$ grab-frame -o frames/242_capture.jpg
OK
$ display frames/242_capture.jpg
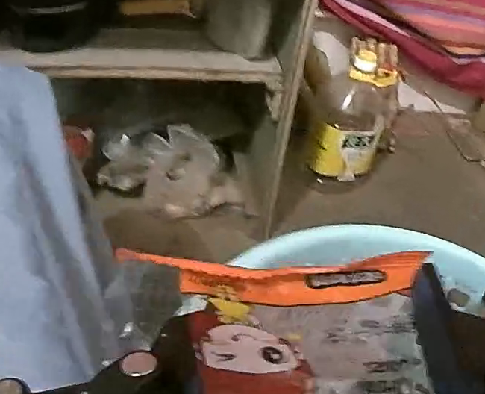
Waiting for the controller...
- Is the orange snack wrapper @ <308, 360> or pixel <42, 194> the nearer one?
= orange snack wrapper @ <308, 360>
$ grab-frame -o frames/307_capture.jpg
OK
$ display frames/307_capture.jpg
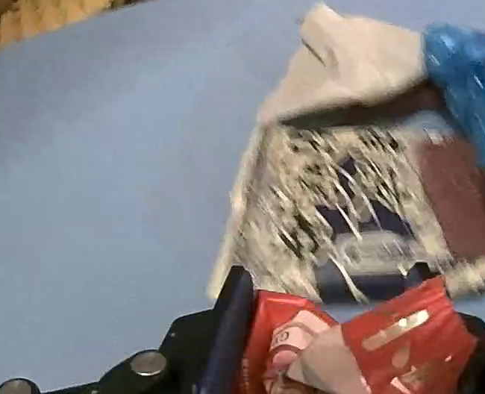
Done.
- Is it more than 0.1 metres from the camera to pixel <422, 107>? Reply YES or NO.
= YES
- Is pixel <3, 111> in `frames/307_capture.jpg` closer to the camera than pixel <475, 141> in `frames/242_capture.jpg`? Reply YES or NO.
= YES
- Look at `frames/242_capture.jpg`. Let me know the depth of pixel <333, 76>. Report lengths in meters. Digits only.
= 0.982
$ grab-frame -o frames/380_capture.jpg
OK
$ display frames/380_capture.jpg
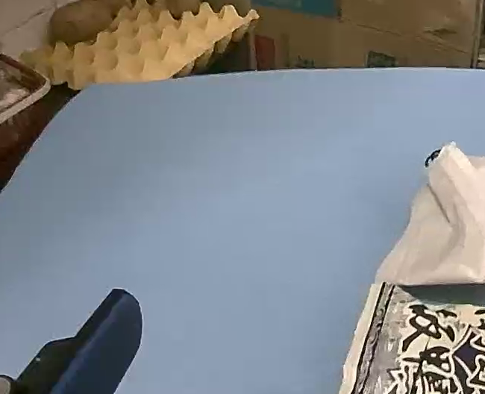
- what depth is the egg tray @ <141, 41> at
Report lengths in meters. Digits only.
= 0.641
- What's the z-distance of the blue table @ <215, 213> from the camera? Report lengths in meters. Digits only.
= 0.288
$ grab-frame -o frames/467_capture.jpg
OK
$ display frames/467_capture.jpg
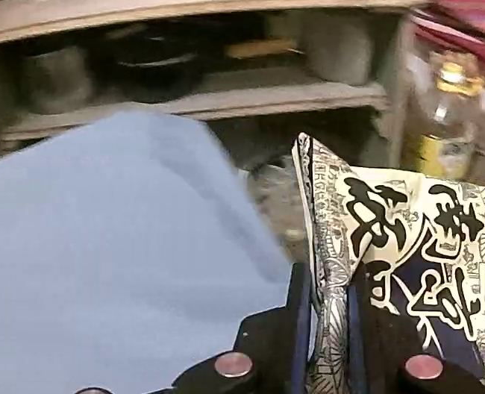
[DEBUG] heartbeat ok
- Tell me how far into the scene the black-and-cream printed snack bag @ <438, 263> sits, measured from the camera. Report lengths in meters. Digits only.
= 0.130
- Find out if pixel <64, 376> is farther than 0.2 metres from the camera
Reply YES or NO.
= YES
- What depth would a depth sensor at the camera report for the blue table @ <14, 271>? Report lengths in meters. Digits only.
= 0.311
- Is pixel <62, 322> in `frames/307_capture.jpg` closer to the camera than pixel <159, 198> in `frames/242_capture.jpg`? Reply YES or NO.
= YES
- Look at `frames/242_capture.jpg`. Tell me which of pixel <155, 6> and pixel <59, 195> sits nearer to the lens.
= pixel <59, 195>
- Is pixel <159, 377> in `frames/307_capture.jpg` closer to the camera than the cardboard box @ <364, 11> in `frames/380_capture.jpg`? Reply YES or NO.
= YES
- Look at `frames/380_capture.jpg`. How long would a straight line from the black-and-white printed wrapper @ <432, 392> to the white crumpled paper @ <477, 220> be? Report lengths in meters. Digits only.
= 0.090
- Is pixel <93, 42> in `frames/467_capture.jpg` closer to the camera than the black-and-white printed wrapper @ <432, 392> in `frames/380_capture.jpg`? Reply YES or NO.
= NO
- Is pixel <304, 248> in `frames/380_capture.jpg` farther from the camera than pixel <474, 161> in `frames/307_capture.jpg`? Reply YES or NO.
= YES
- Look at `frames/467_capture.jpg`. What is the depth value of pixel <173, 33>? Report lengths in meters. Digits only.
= 0.765
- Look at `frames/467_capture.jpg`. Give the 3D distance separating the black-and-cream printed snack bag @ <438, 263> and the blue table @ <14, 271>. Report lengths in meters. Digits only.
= 0.296
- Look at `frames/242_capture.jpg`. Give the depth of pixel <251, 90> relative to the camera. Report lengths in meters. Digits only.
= 0.939
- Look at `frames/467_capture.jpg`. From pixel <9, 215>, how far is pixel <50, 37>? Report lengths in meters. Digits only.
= 0.524
